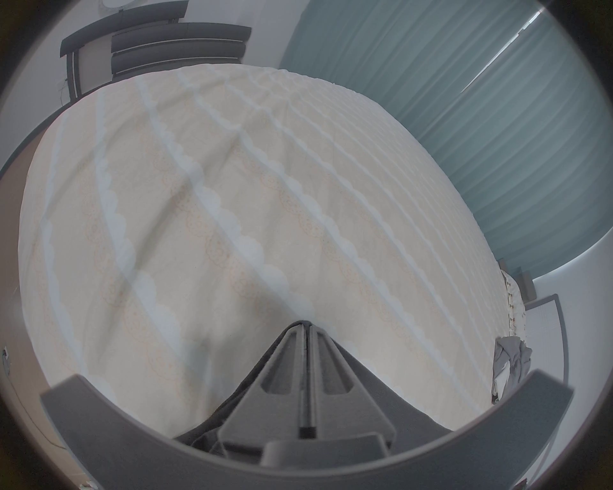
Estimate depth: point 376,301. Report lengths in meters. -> 0.155 m
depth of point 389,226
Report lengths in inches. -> 8.5 in
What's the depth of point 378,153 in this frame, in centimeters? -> 32.3 cm
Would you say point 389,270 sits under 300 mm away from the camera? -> yes
